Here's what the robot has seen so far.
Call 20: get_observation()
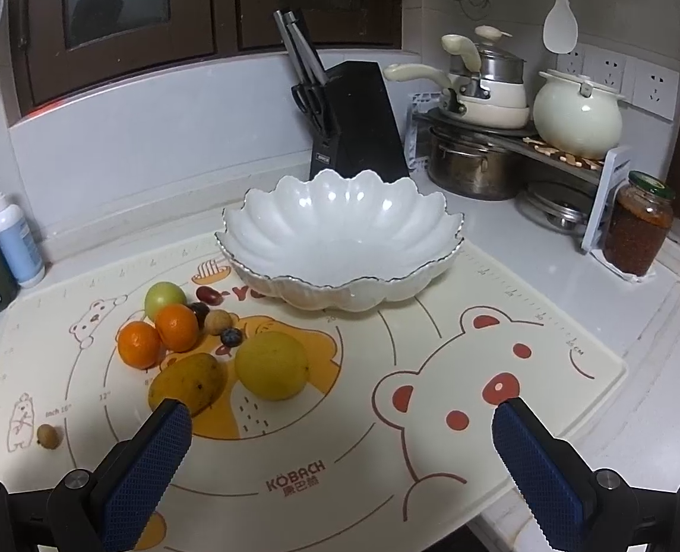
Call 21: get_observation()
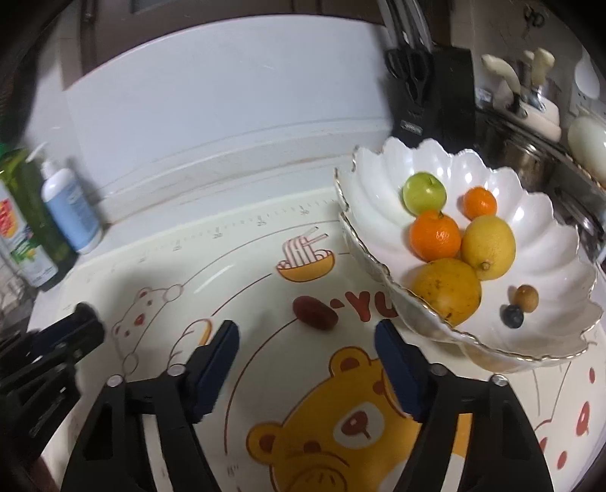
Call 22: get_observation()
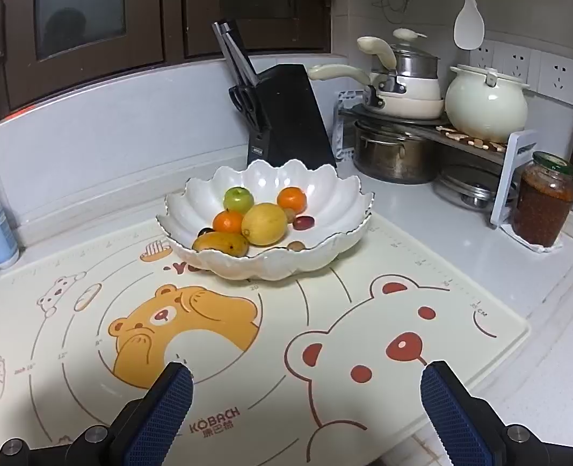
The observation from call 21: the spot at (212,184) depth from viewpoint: 32 cm.
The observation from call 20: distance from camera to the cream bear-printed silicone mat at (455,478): 23 cm.
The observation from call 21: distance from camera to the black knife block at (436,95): 23 cm.
